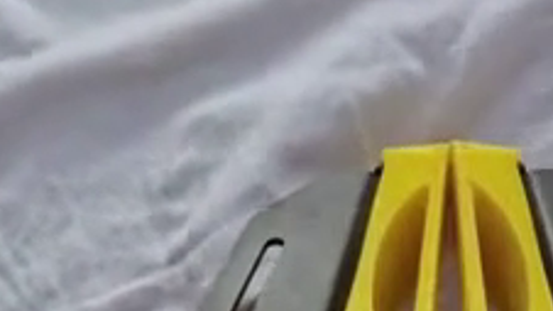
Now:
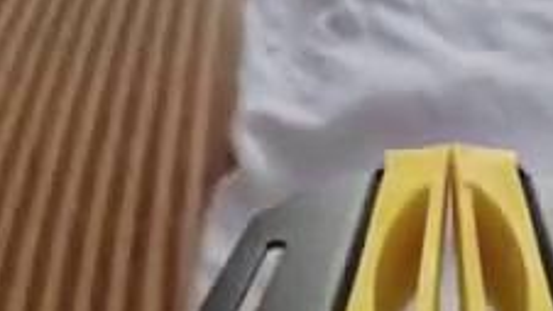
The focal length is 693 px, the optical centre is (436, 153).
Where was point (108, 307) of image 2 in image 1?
out of view
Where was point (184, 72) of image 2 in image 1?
out of view
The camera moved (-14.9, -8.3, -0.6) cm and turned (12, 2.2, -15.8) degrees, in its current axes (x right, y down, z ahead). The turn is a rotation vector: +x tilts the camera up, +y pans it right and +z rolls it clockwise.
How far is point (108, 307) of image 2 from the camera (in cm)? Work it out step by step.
Match in image 1: out of view, so can't triangulate
Depth ~ 23.2 cm
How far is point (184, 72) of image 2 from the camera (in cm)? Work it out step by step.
Match in image 1: out of view, so can't triangulate
Depth ~ 32.2 cm
